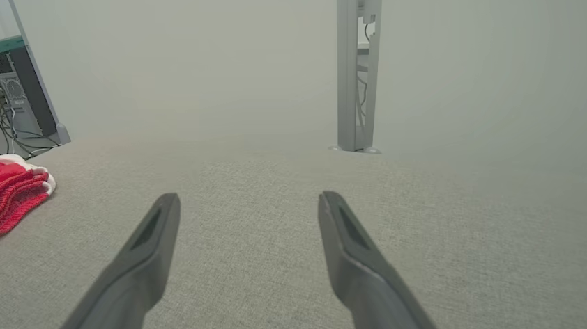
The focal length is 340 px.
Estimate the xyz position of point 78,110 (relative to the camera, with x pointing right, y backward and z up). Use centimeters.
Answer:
(-69.3, -102.8, 17.5)

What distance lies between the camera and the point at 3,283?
10.08 inches

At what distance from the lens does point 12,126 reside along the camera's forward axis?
1575 millimetres

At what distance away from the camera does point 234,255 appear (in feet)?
0.892

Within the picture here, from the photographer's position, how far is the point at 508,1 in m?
0.562

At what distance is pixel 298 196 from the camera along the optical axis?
35.0 centimetres

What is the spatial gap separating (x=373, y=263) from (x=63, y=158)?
0.555 metres

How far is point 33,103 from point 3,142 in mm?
297

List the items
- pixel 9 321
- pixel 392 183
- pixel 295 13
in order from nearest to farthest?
pixel 9 321, pixel 392 183, pixel 295 13

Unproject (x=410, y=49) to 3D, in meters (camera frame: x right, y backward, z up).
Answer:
(0.202, -0.641, 0.202)

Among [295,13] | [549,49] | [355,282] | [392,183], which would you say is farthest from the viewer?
[295,13]

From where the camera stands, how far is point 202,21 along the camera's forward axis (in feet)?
2.431

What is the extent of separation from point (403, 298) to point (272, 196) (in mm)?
282

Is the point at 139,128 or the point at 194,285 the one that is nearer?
the point at 194,285

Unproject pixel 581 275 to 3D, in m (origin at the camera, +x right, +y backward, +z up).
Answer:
(0.190, -0.248, -0.074)

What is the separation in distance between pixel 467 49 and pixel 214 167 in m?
0.468

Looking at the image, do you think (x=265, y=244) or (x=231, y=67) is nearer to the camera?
(x=265, y=244)

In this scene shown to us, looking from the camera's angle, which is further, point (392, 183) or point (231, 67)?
point (231, 67)

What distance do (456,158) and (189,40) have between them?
61.3 centimetres

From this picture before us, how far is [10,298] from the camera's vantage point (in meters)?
0.242

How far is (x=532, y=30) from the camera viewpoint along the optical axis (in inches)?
22.33

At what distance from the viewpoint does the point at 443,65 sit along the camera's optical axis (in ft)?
2.081

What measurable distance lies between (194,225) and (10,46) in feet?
5.850
